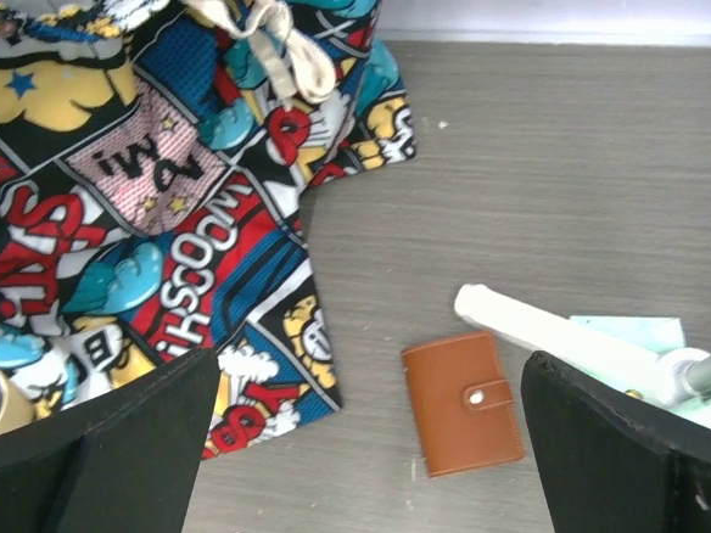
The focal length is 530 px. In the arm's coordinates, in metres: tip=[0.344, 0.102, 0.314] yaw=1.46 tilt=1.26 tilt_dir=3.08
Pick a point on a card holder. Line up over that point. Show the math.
Card holder: at (459, 390)
Going straight down, the gripper lands at: (423, 456)
Error right in the picture ~ 0.031 m
Error up in the picture ~ 0.049 m
Picture right, in the arm's axes = (cos(yaw), sin(yaw)) = (cos(1.46), sin(1.46)) = (0.111, 0.994)
Picture up, in the arm's axes = (-sin(yaw), cos(yaw)) = (-0.994, 0.111)
Move = error right * picture right + error up * picture up = 0.031 * (0.111, 0.994) + 0.049 * (-0.994, 0.111) = (-0.045, 0.036) m
New position = tip + move = (0.344, 0.102) + (-0.045, 0.036) = (0.299, 0.138) m
Length of the move = sqrt((-0.045)**2 + 0.036**2) = 0.058 m
Lined up to begin with (within 0.02 m)? 0.058 >= 0.02, so no
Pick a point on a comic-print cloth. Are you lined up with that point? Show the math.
Comic-print cloth: at (93, 164)
Going straight down, the gripper lands at: (423, 456)
Error right in the picture ~ -0.194 m
Error up in the picture ~ 0.165 m
Picture right, in the arm's axes = (cos(yaw), sin(yaw)) = (cos(1.46), sin(1.46)) = (0.111, 0.994)
Picture up, in the arm's axes = (-sin(yaw), cos(yaw)) = (-0.994, 0.111)
Move = error right * picture right + error up * picture up = -0.194 * (0.111, 0.994) + 0.165 * (-0.994, 0.111) = (-0.186, -0.175) m
New position = tip + move = (0.344, 0.102) + (-0.186, -0.175) = (0.158, -0.073) m
Length of the move = sqrt((-0.186)**2 + (-0.175)**2) = 0.255 m
Lined up (within 0.02 m)? 0.255 >= 0.02, so no
